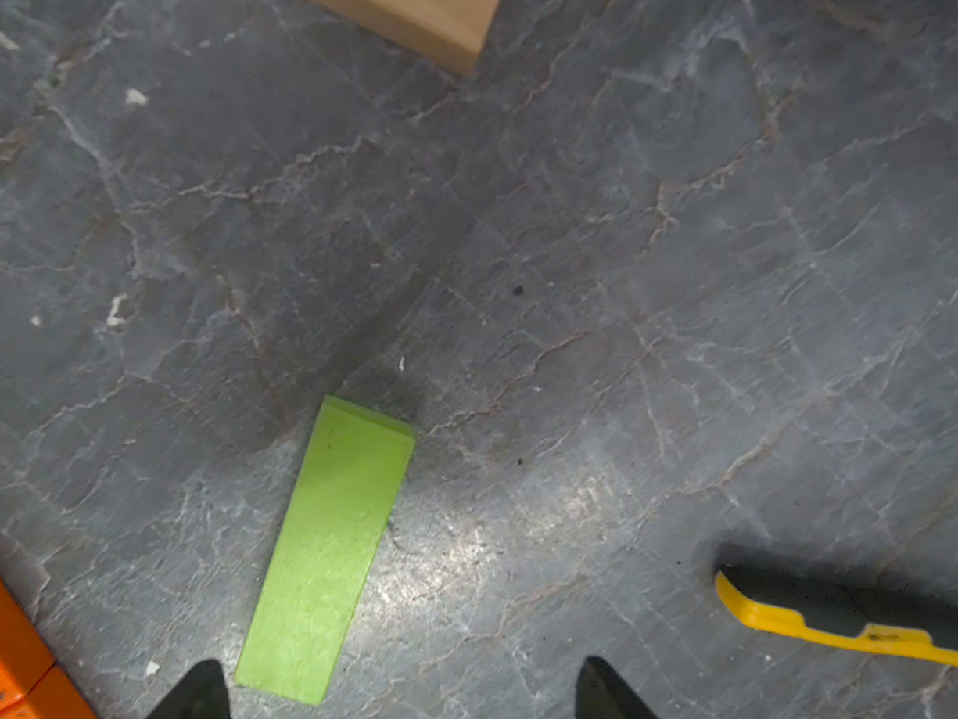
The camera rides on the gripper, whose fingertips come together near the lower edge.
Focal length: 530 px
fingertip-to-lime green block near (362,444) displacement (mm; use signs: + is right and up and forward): [-11, 21, 49]
